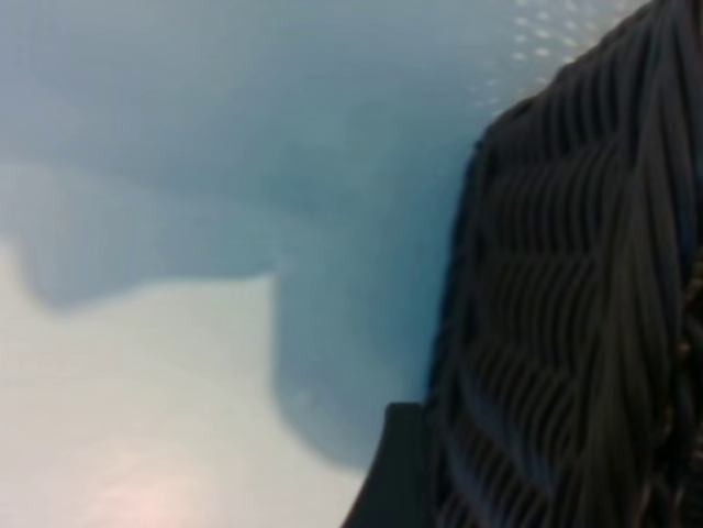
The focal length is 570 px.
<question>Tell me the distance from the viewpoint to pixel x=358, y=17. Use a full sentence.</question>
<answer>The range from the camera to pixel x=358, y=17 is 13.4 centimetres.</answer>
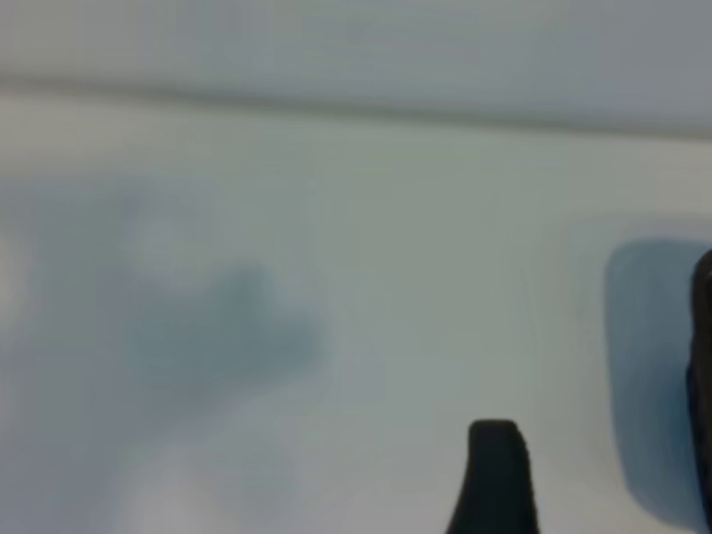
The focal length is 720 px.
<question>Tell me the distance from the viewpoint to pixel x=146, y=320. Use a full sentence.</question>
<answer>The range from the camera to pixel x=146, y=320 is 44.3 centimetres.</answer>
